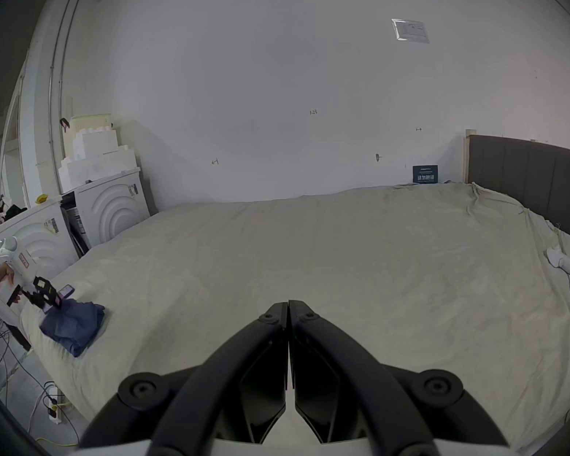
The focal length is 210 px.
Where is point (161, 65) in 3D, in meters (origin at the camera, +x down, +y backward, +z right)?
(-1.114, -0.975, -0.888)

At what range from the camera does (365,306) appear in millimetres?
362

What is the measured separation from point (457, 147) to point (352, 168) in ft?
2.339

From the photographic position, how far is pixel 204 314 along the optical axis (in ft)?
1.302

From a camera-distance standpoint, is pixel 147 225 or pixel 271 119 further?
pixel 271 119

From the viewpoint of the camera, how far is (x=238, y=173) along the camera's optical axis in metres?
1.225

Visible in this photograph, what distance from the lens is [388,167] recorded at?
105.8 centimetres

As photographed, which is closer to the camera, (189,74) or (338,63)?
(338,63)

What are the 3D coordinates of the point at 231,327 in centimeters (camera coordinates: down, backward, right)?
(19.1, -36.2, -10.2)

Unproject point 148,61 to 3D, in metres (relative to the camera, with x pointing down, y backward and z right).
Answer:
(-1.191, -0.964, -1.027)

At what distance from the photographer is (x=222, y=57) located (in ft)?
3.052

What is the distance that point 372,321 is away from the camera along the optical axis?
0.328 meters

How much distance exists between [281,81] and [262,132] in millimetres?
318

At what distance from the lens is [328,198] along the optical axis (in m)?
0.999

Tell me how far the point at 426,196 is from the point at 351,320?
784mm

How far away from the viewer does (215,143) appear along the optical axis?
117.0 centimetres

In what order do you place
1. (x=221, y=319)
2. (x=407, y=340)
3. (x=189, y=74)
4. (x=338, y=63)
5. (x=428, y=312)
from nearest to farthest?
1. (x=407, y=340)
2. (x=428, y=312)
3. (x=221, y=319)
4. (x=338, y=63)
5. (x=189, y=74)

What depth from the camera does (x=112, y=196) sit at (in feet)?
3.245

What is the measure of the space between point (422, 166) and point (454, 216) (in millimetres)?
567

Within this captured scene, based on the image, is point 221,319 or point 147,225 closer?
point 221,319

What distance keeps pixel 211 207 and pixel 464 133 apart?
1634mm

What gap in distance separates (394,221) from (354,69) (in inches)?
34.07

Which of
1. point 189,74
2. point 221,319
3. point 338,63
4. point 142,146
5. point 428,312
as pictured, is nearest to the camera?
point 428,312
